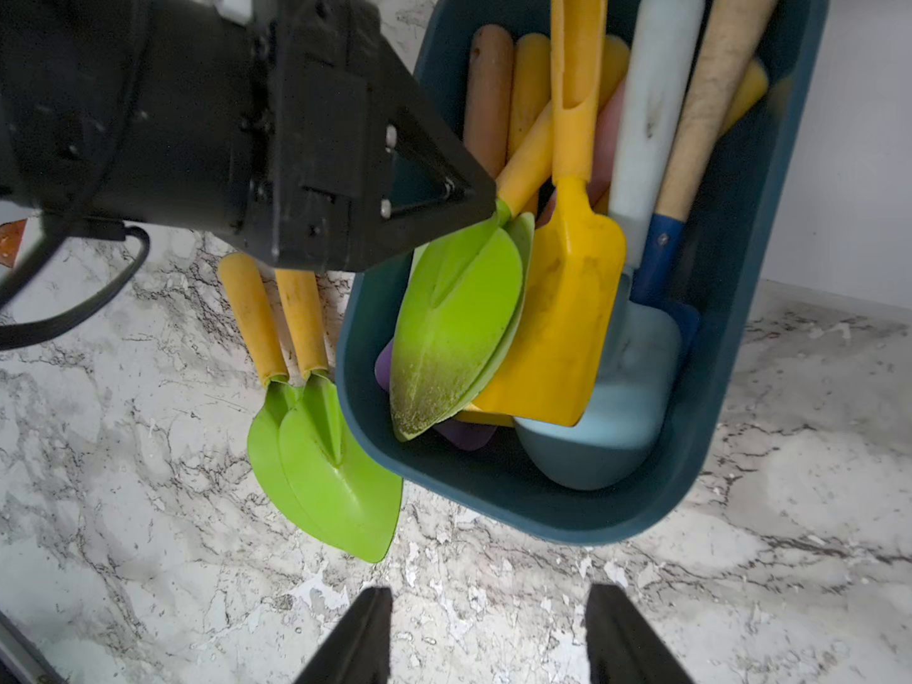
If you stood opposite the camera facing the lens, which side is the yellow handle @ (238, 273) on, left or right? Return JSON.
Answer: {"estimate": "right"}
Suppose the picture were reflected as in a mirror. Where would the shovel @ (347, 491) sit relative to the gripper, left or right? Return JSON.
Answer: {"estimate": "right"}
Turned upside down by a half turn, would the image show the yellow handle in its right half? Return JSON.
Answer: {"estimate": "yes"}
